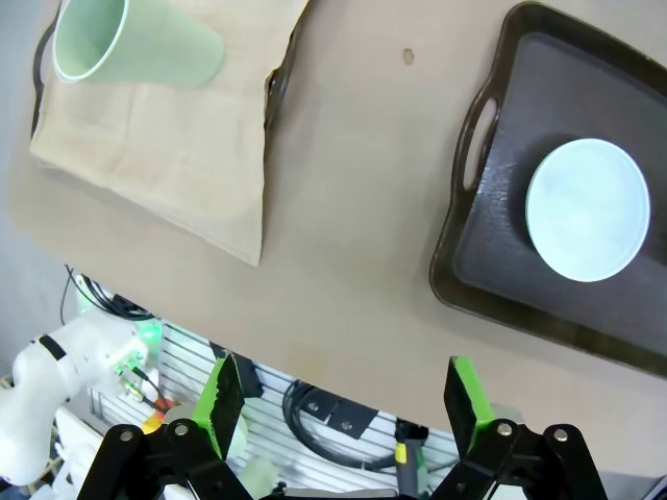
Question: Is the spot at (451, 244) out past 0.2 m from the camera? Answer yes or no.
Answer: Yes

Question: Is the spot at (305, 430) out past 0.3 m from the camera? Answer yes or no.
Answer: Yes

Question: Is the spot at (409, 63) out past 0.6 m from the camera? Answer yes or no.
Answer: No

Question: Is the spot at (172, 327) out past 0.3 m from the camera? Answer yes or no.
Answer: Yes

